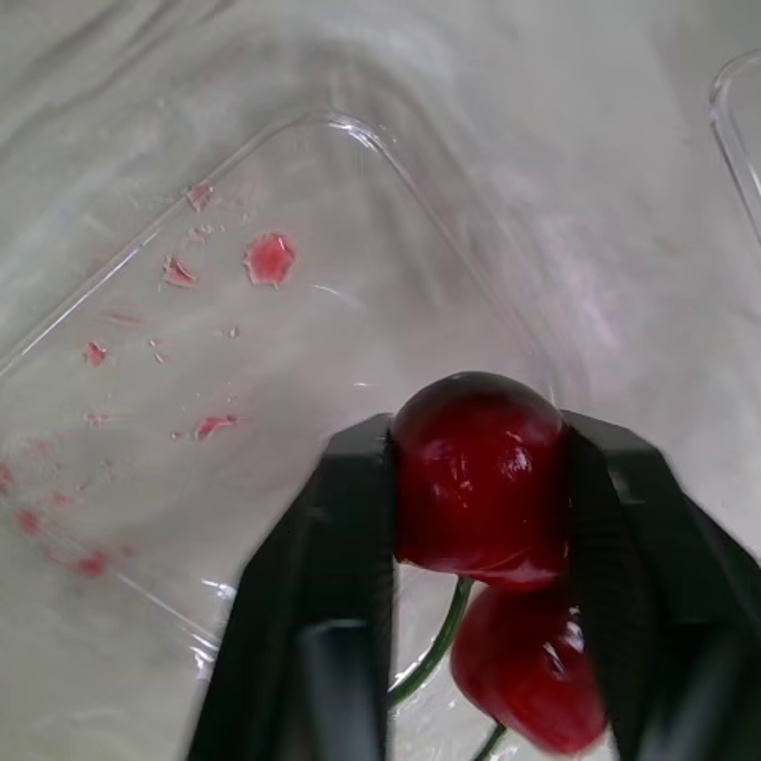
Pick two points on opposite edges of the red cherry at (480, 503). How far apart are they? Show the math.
Real size ~ 3.0 cm
Edge pixels: (475, 372), (484, 580)
Size in the image = sqrt((484 - 475)**2 + (580 - 372)**2) = 208 px
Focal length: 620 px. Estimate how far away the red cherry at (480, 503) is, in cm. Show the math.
Distance from the camera = focal length * real size / size in the image = 620 * 3.0 / 208 = 8.9 cm
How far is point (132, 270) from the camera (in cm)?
11.2
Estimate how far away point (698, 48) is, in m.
0.147
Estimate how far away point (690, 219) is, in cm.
16.1
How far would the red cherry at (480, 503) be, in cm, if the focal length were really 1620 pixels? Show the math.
Distance from the camera = focal length * real size / size in the image = 1620 * 3.0 / 208 = 23.4 cm
